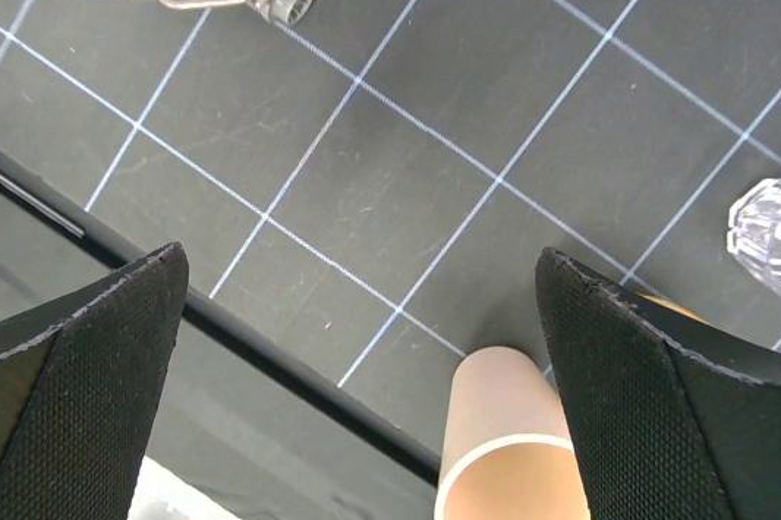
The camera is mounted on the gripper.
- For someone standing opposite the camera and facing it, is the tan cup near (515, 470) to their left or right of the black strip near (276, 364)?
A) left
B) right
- A
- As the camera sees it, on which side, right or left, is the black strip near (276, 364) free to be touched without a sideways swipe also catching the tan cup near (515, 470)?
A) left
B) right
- A
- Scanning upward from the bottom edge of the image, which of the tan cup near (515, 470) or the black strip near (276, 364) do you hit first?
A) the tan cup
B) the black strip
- A
